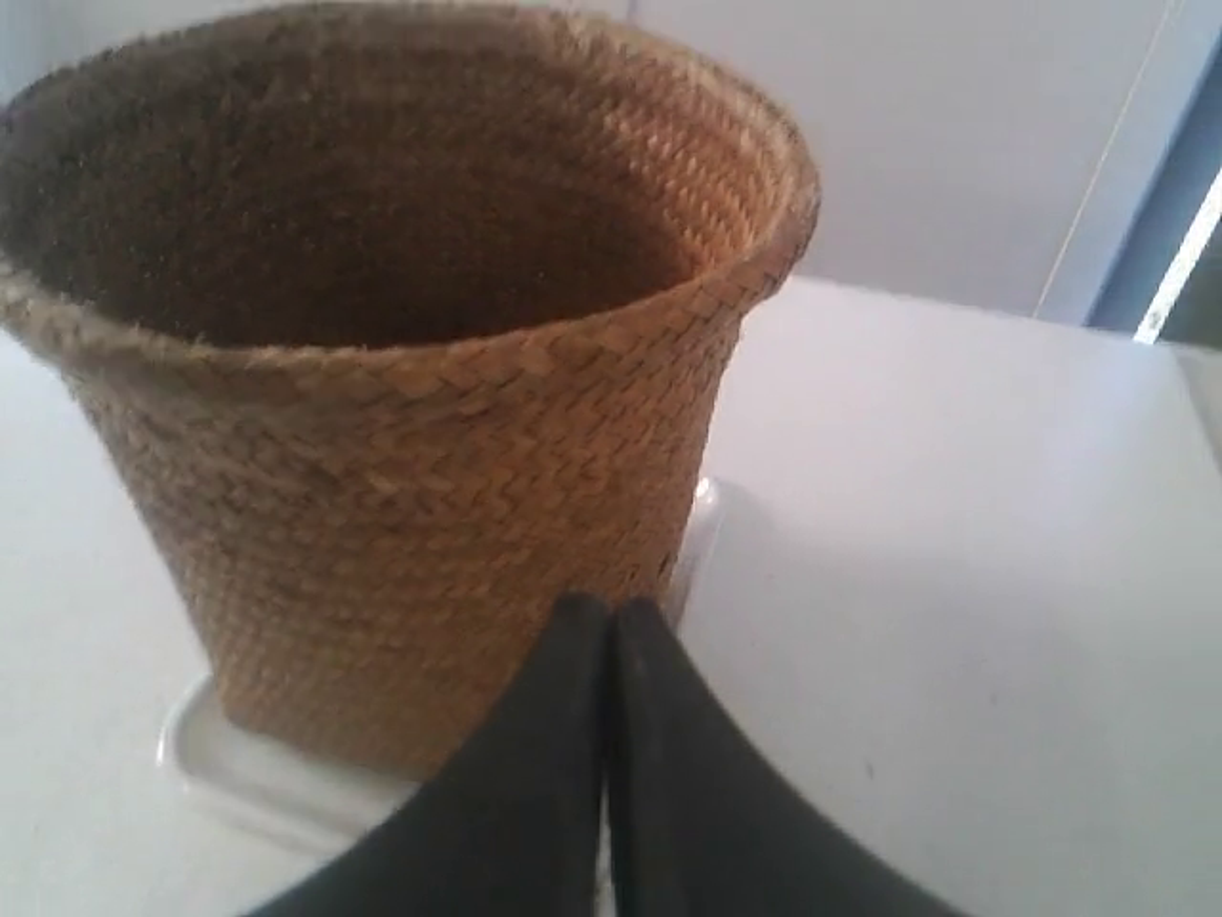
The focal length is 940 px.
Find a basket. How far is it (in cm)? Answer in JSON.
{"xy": [400, 419], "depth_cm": 21.9}
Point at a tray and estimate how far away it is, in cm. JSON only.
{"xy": [247, 765], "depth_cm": 39.1}
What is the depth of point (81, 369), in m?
0.219
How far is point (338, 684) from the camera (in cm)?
31.8
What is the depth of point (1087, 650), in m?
0.459
